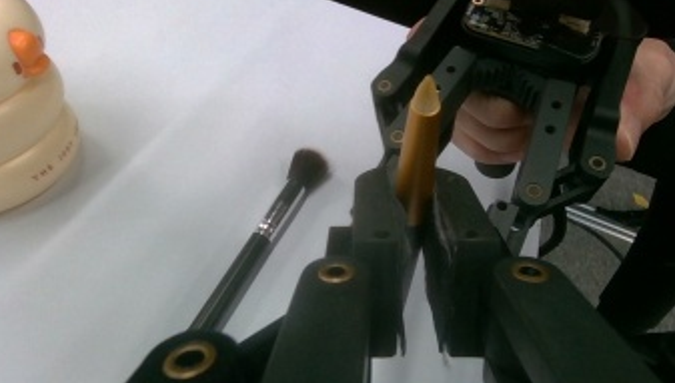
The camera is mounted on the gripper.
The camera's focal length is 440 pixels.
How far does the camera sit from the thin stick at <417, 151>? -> ~3.4 in
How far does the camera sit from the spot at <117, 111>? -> ~12.4 in
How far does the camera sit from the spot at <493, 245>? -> ~2.9 in
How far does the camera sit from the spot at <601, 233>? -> ~47.6 in
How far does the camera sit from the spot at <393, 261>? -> ~3.0 in
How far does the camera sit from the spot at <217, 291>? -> ~9.1 in
